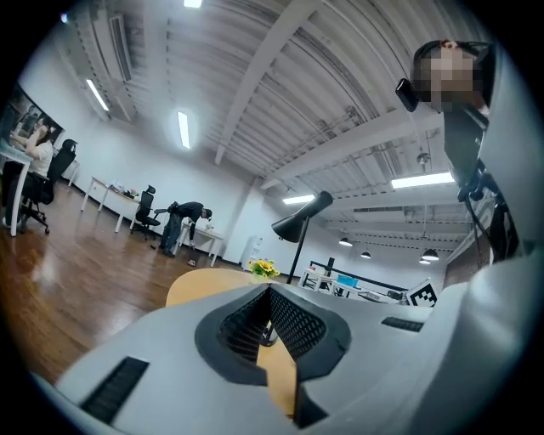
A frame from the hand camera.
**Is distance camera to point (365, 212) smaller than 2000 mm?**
nope

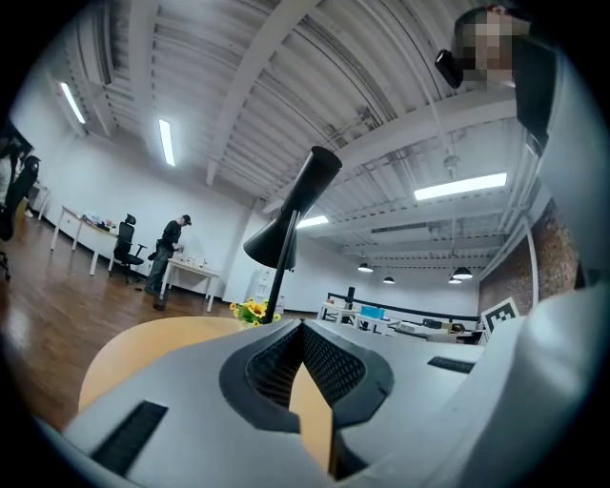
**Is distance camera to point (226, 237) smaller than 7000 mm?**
yep

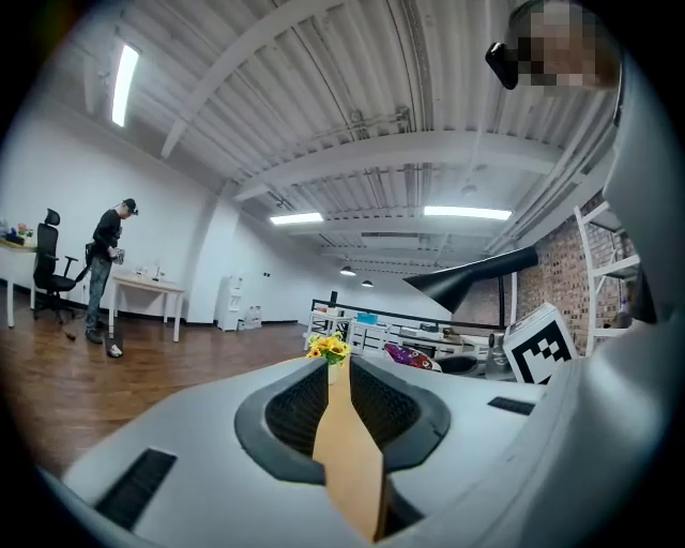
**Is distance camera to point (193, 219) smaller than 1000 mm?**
nope

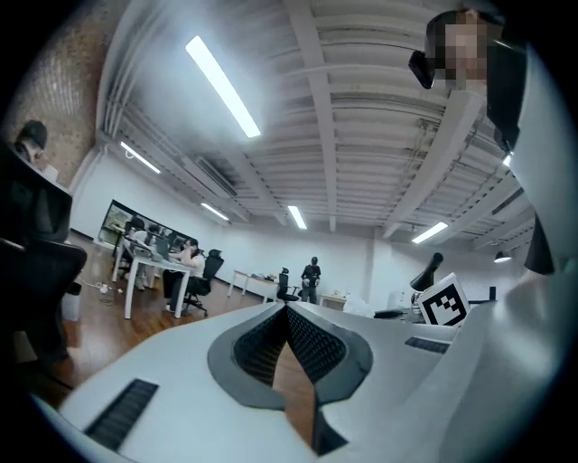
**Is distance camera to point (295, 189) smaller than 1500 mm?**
nope

